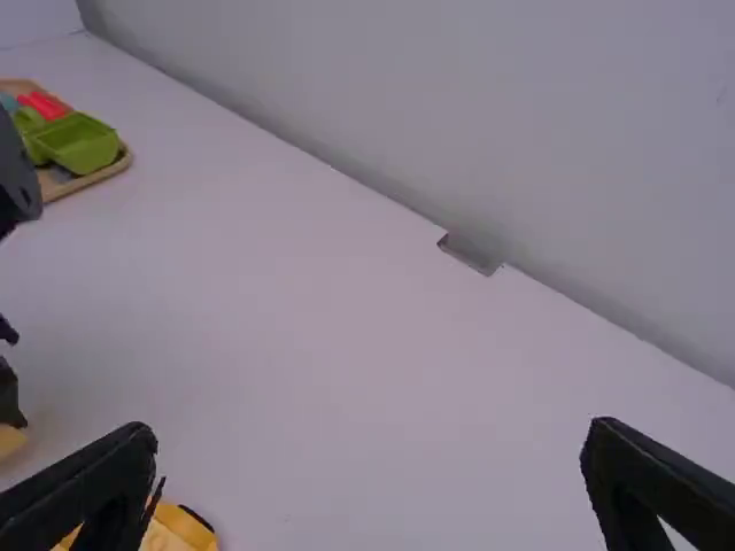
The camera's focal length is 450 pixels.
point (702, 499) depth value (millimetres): 62
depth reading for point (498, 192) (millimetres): 455
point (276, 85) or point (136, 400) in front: point (136, 400)
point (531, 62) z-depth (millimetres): 375
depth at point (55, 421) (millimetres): 305
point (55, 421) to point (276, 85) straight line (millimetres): 445
